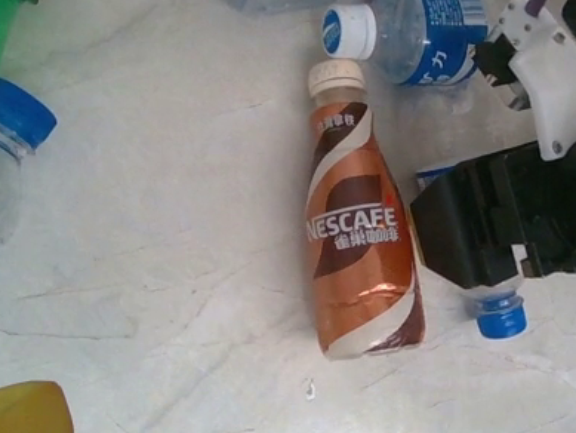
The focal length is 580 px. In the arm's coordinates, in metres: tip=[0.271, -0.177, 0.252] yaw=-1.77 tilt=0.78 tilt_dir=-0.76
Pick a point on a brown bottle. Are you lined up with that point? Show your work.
Brown bottle: at (367, 300)
Spot straight below the gripper: (143, 335)
Gap right in the image ≈ 0.095 m
Gap up in the image ≈ 0.017 m
Image right, in the arm's axes = (cos(yaw), sin(yaw)) = (cos(-1.77), sin(-1.77)) = (-0.198, -0.980)
Image up, in the arm's axes = (-sin(yaw), cos(yaw)) = (0.980, -0.198)
Move = gap right × image right + gap up × image up = 0.095 × (-0.198, -0.980) + 0.017 × (0.980, -0.198) = (-0.002, -0.096) m
Target = tip + move = (0.271, -0.177) + (-0.002, -0.096) = (0.269, -0.273) m
Distance to move = √((-0.002)² + (-0.096)²) = 0.096 m
Lined up (within 0.02 m)? 0.096 ≥ 0.02, so no
